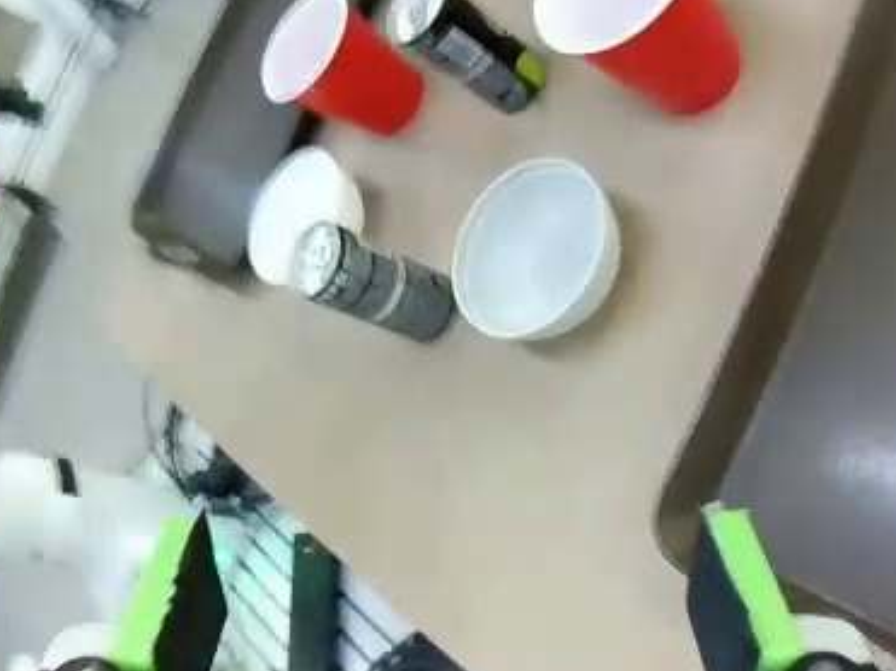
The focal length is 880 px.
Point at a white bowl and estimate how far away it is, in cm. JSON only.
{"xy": [534, 264], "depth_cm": 57.7}
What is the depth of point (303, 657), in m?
0.79
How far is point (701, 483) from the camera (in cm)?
43.0
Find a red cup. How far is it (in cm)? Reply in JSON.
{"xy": [626, 1], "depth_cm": 45.0}
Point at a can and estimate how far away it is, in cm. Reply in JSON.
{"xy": [433, 18], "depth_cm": 54.7}
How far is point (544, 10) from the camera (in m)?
0.49
